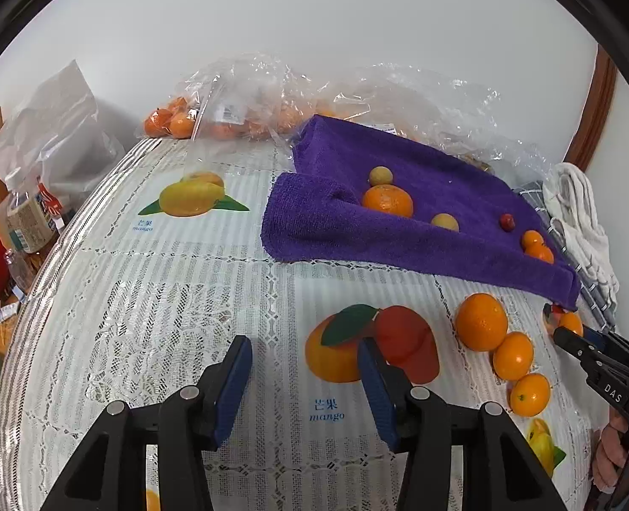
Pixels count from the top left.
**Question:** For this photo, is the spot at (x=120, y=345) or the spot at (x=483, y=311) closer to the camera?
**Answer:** Should be the spot at (x=120, y=345).

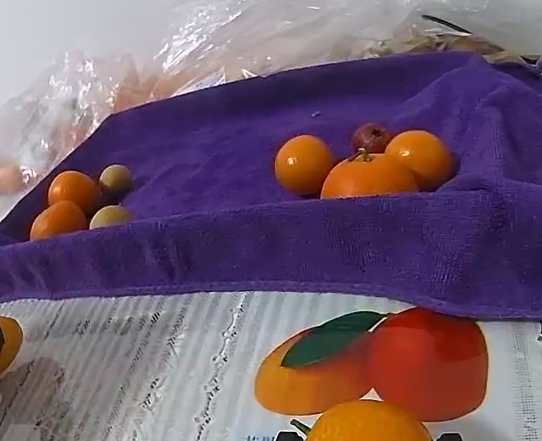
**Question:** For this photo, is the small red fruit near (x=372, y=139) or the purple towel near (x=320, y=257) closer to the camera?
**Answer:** Should be the purple towel.

